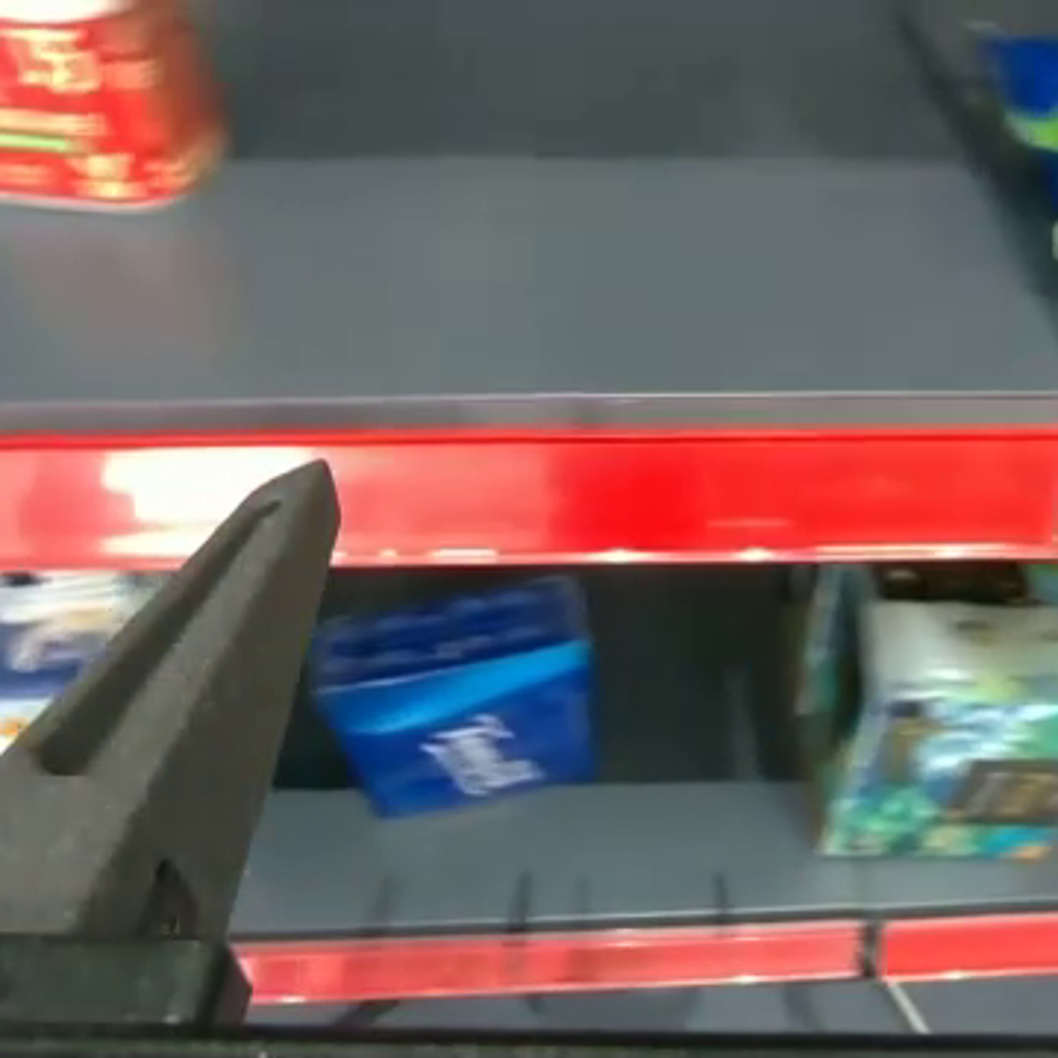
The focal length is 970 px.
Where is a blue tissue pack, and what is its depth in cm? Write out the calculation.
Pixel: (448, 686)
Edge pixels: (332, 726), (588, 674)
Span in the image = √((588 − 332)² + (726 − 674)²) = 261 px
Actual span ≈ 13.4 cm
Depth = focal length × actual span / span in the image = 970 × 13.4 / 261 = 49.8 cm
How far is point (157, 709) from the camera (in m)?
0.085
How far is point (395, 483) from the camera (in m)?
0.266
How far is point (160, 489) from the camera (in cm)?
26.7
